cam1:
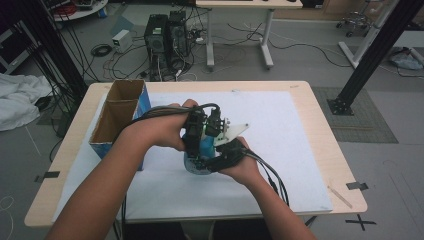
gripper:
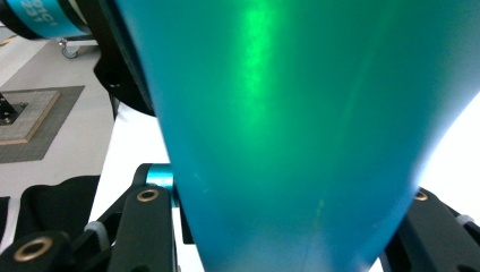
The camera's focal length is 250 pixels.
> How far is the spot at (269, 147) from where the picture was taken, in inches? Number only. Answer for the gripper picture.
1.8
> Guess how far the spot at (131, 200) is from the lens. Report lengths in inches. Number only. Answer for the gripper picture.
2.9
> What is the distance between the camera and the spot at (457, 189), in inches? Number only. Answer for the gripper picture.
8.5
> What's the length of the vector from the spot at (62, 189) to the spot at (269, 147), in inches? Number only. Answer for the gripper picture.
15.7
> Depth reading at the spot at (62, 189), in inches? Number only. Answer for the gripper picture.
13.5
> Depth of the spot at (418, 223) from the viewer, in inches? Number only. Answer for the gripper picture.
2.6
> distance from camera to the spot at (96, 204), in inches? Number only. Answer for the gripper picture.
8.3
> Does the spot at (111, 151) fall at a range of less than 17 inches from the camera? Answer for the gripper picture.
Yes
